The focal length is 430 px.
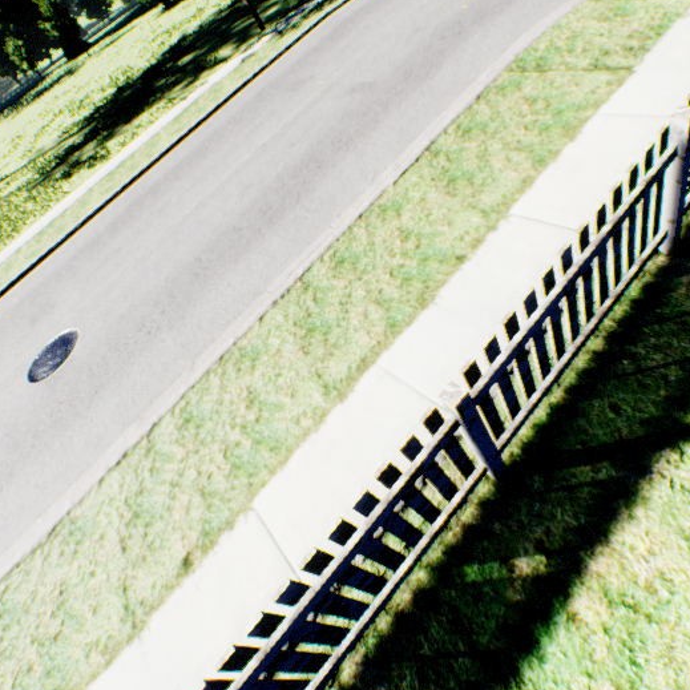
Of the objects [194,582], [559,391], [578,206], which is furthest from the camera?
[578,206]

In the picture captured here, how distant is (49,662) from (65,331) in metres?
5.81

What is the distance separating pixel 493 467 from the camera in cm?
307

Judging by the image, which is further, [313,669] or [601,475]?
[601,475]

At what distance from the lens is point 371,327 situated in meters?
4.58

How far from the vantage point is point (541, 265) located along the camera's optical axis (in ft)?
13.3

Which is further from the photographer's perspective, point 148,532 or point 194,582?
point 148,532

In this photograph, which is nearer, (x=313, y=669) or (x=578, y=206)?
(x=313, y=669)

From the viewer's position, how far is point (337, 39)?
11138 millimetres

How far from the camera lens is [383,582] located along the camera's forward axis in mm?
2933

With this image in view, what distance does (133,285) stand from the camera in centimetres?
804

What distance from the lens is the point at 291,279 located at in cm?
572

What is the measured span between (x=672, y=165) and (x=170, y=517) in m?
5.31

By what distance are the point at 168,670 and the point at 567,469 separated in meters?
3.47

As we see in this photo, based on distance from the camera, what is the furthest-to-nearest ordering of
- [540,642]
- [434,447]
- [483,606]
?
[483,606] → [540,642] → [434,447]

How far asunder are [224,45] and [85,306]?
14.9 m

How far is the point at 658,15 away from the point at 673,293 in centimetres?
466

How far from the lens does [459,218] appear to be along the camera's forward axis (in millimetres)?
4911

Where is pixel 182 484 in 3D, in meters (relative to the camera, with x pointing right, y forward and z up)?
(-1.69, 4.56, -1.44)

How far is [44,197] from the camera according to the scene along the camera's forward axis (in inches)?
600

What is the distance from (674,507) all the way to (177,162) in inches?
479

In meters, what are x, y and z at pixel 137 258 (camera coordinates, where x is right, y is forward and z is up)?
(-4.23, 8.67, 1.79)

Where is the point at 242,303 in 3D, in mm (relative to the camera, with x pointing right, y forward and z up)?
(-1470, 6127, 610)
